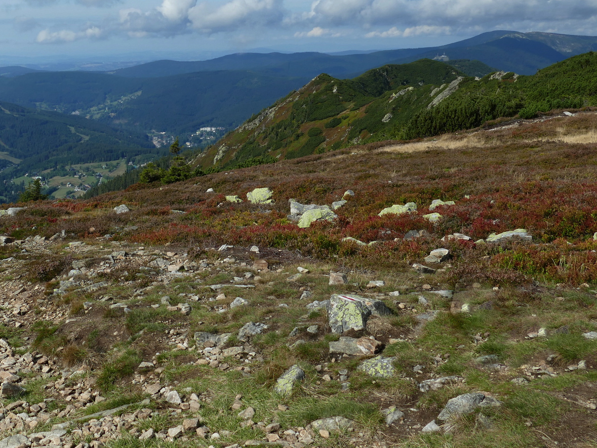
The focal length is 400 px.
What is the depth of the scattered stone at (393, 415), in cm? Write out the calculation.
Endpoints: (386, 423), (403, 412)
Real size: about 27.9 cm
Apparent size = sqrt((403 - 386)^2 + (423 - 412)^2) = 20 px
Depth = focal length * real size / apparent size = 400 * 27.9 / 20 = 558.0 cm
